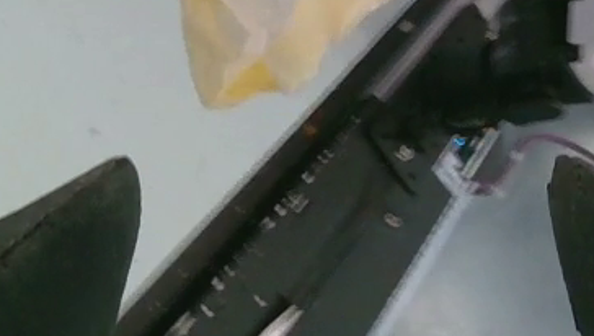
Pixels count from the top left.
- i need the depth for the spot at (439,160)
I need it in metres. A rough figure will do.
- 0.59m
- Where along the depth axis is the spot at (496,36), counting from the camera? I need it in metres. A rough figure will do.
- 0.52m
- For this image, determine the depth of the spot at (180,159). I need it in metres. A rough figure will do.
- 0.45m
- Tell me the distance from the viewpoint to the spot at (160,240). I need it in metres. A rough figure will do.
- 0.43m
